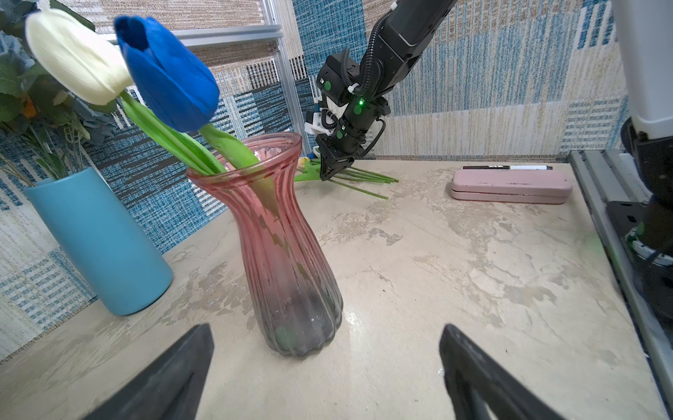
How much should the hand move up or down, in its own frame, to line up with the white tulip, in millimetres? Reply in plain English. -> Looks like 99 millimetres up.
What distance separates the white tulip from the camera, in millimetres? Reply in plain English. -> Looks like 126 millimetres.
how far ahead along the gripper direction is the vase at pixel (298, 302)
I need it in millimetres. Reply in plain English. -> Approximately 109 millimetres.
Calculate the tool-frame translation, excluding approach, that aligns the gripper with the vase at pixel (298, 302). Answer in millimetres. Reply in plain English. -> Shift 23 millimetres to the left and 102 millimetres down.
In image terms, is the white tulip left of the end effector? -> Yep
